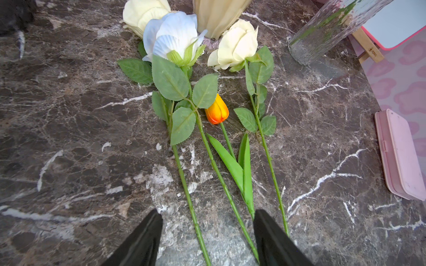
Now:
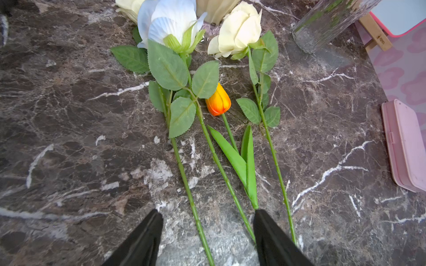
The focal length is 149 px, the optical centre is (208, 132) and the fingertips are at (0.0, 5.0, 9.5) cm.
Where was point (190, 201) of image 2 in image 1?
[189, 206]
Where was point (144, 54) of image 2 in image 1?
[148, 67]
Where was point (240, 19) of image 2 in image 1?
[238, 35]
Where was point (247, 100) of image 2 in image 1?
[244, 109]
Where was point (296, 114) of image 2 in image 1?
[291, 123]
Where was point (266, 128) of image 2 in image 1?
[262, 136]
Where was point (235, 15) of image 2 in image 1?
[233, 32]
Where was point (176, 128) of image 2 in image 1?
[177, 136]
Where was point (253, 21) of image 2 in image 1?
[250, 37]
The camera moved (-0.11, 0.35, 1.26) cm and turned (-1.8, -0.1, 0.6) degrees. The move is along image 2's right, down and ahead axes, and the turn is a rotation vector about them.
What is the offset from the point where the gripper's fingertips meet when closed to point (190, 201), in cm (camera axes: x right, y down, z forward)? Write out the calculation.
Match in image 1: (189, 206)
Lens distortion: small
Corrected for the turn = (189, 206) rotated by (1.8, 0.1, -0.6) degrees = (190, 200)
Disparity in y = 200 - 201 = -1 px, too small to triangulate
Estimated depth ≈ 18.6 cm
Right of the camera ≈ -2.3 cm
Down from the camera ≈ 8.1 cm
From the fingertips = (right, down, depth) - fingertips = (-2.3, 8.1, 18.6) - (0.0, 5.0, 9.5) = (-2.3, 3.1, 9.1) cm
Between the fingers? no
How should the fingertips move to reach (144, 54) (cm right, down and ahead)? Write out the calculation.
Match in image 1: (148, 67)
Lens distortion: small
Corrected for the turn = (148, 67) rotated by (1.8, 0.1, -0.6) degrees = (147, 62)
Disparity in y = 62 - 54 = 8 px, too small to triangulate
Estimated depth ≈ 20.5 cm
Right of the camera ≈ -8.7 cm
Down from the camera ≈ -10.0 cm
From the fingertips = (right, down, depth) - fingertips = (-8.7, -10.0, 20.5) - (0.0, 5.0, 9.5) = (-8.7, -15.0, 11.0) cm
Between the fingers? no
